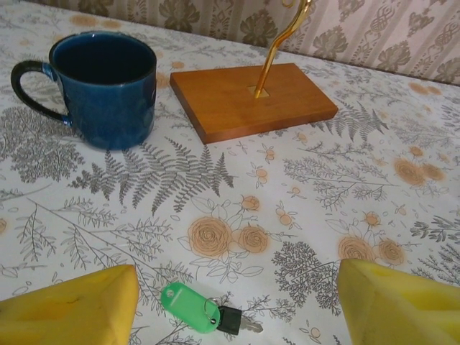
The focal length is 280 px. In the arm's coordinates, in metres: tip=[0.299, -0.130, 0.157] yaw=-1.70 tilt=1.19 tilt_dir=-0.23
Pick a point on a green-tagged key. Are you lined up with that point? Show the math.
Green-tagged key: pixel (187, 307)
Going straight down, the gripper lands: below the image
Error right in the image ≈ -0.005 m
Error up in the image ≈ 0.027 m
Image right, in the arm's axes = (cos(yaw), sin(yaw)) = (cos(-1.70), sin(-1.70)) = (-0.129, -0.992)
Image up, in the arm's axes = (-sin(yaw), cos(yaw)) = (0.992, -0.129)
Move = error right × image right + error up × image up = -0.005 × (-0.129, -0.992) + 0.027 × (0.992, -0.129) = (0.027, 0.001) m
New position = tip + move = (0.299, -0.130) + (0.027, 0.001) = (0.326, -0.129) m
Distance to move = √(0.027² + 0.001²) = 0.027 m
Lined up (within 0.02 m)? 0.027 ≥ 0.02, so no
